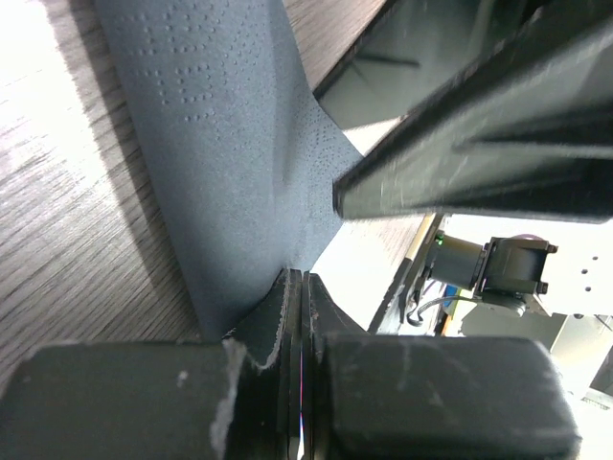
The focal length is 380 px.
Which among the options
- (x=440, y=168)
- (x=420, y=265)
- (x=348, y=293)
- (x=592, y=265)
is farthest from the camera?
(x=420, y=265)

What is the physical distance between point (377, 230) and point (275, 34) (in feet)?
0.65

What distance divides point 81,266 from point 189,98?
0.04 m

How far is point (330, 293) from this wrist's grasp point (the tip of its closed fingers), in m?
0.08

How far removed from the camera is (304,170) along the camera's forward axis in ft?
0.45

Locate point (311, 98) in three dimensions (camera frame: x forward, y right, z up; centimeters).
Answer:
(12.5, 0.1, 4.5)

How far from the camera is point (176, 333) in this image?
11.1 centimetres

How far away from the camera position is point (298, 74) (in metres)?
0.11

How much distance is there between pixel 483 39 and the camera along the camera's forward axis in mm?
125

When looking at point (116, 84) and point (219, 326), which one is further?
point (219, 326)

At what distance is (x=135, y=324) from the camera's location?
0.10m

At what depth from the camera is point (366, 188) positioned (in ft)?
0.32

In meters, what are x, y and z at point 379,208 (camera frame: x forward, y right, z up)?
(0.104, 0.020, 0.007)

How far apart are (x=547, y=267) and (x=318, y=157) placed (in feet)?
1.19

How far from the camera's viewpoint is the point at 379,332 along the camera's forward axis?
1.266ft

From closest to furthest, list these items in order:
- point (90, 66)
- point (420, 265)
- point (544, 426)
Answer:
point (544, 426) < point (90, 66) < point (420, 265)

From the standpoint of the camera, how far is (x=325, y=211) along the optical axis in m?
0.16

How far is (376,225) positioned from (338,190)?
0.562 ft

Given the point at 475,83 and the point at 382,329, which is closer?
the point at 475,83

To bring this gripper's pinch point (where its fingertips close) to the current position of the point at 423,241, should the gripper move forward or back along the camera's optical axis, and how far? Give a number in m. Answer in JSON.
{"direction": "forward", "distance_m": 0.296}

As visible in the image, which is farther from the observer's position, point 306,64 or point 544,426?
point 306,64

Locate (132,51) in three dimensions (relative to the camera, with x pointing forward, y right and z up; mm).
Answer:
(65, -31, 32)

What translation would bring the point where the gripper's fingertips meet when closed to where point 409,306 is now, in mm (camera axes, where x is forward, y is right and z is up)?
(305, 127, -71)

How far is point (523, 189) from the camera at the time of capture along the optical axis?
0.11 metres

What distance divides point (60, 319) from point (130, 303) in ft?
0.06

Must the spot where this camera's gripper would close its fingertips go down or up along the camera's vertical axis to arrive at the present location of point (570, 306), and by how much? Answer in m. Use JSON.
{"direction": "down", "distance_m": 0.057}

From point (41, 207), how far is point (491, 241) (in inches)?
18.99
